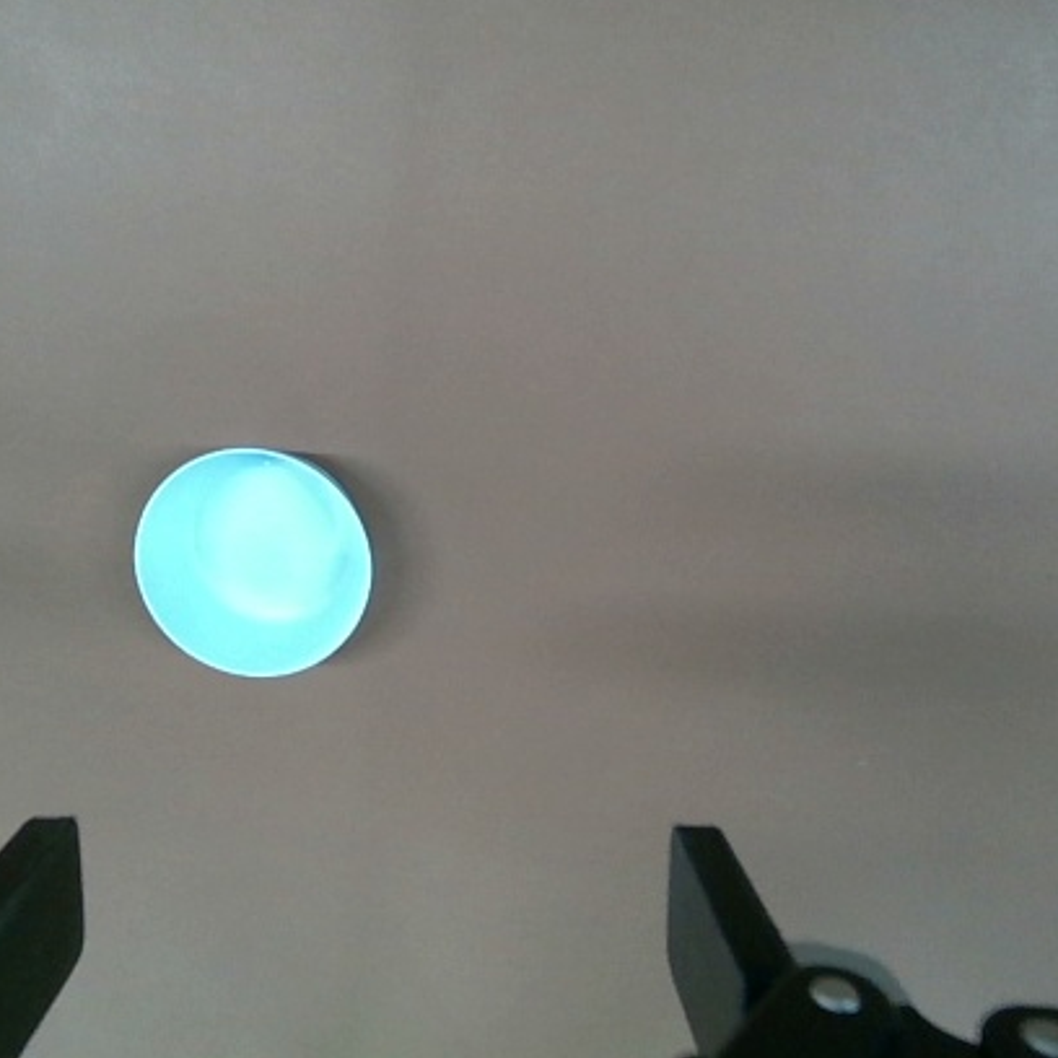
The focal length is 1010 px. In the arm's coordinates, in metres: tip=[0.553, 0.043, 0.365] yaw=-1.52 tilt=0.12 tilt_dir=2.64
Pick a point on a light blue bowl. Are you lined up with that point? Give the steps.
Light blue bowl: pixel (250, 551)
Where the gripper would land: (467, 444)
Gap right in the picture ≈ -0.117 m
Gap up in the picture ≈ -0.058 m
Picture right, in the arm's axes = (cos(yaw), sin(yaw)) = (cos(-1.52), sin(-1.52)) = (0.051, -0.999)
Picture up, in the arm's axes = (-sin(yaw), cos(yaw)) = (0.999, 0.051)
Move = gap right × picture right + gap up × picture up = -0.117 × (0.051, -0.999) + (-0.058) × (0.999, 0.051) = (-0.064, 0.114) m
Target = tip + move = (0.553, 0.043) + (-0.064, 0.114) = (0.489, 0.157) m
Distance to move = √((-0.064)² + 0.114²) = 0.131 m
Lined up (within 0.02 m)? 0.131 ≥ 0.02, so no
